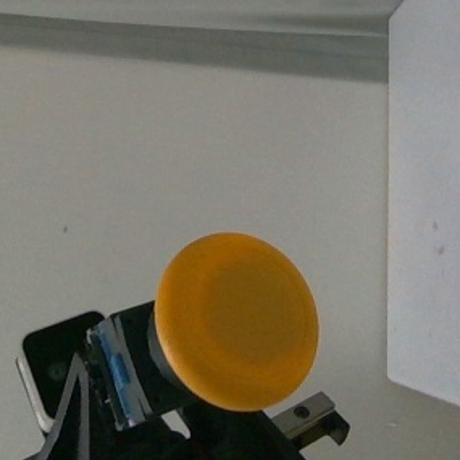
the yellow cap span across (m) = 0.036
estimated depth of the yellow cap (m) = 0.141
